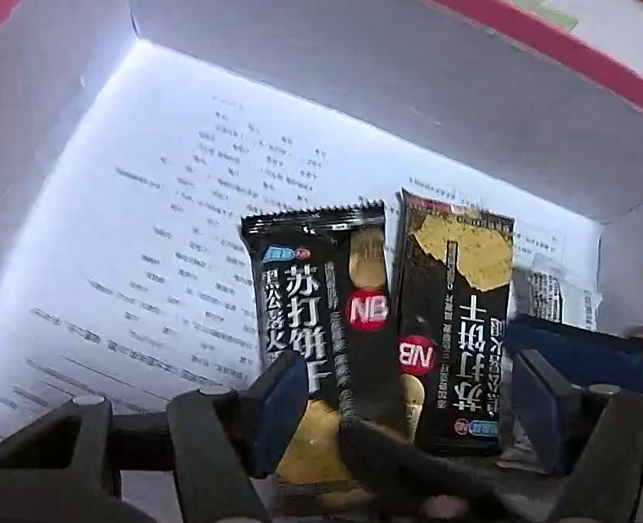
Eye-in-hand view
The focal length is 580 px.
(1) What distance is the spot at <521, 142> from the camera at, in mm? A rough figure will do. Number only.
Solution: 257
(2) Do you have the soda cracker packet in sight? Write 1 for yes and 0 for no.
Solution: 1
